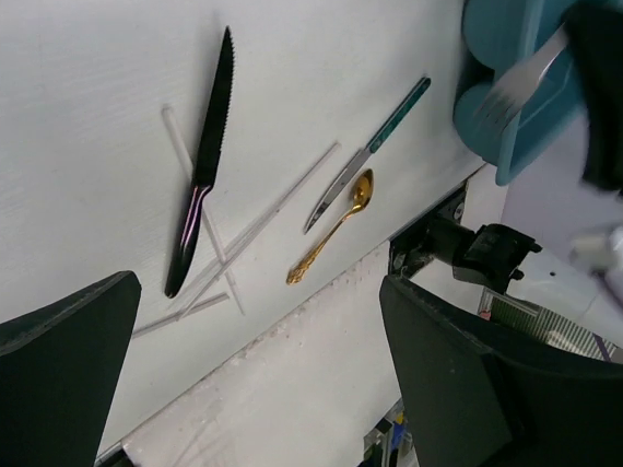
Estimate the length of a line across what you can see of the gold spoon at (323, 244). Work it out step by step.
Actual size ≈ 15.0 cm
Opposite edges: (296, 282), (373, 177)
Apparent size = sqrt((373 - 296)^2 + (282 - 177)^2) = 130 px
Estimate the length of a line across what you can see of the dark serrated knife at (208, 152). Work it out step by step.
Actual size ≈ 19.9 cm
Opposite edges: (175, 296), (232, 52)
Apparent size = sqrt((232 - 175)^2 + (296 - 52)^2) = 251 px
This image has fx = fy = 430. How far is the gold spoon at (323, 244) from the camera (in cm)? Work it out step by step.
Distance from the camera = focal length * actual size / apparent size = 430 * 15.0 / 130 = 49.6 cm
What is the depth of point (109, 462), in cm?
40.8
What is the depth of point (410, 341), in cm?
12.2
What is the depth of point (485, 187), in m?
0.760
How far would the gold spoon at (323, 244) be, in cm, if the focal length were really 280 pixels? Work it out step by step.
Distance from the camera = focal length * actual size / apparent size = 280 * 15.0 / 130 = 32.3 cm
